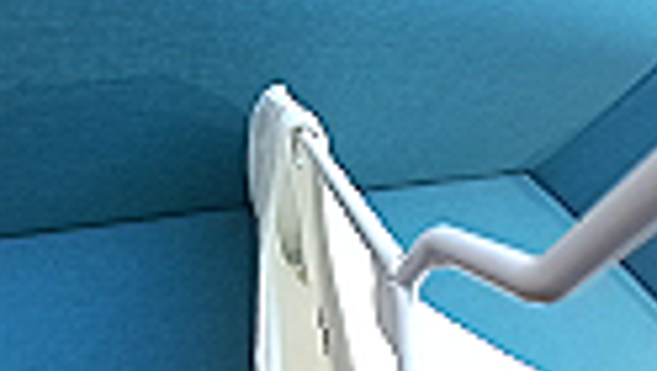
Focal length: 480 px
Query: closer one? point (304, 39) / point (611, 23)
Tell me briefly.
Result: Point (304, 39) is nearer the lens.
Query: When you look at this picture and think about how far things are from the camera, which would you say is nearer, point (537, 357) or point (124, 320)? Tell me briefly.
Result: The nearer one is point (124, 320).
Query: What's nearer the camera in this picture, point (405, 119) or point (336, 103)? Tell me briefly.
Result: Point (336, 103).
Query: What's the distance from my viewpoint to point (405, 92)? Tell me briefly.
Result: Close to 50.4 cm.
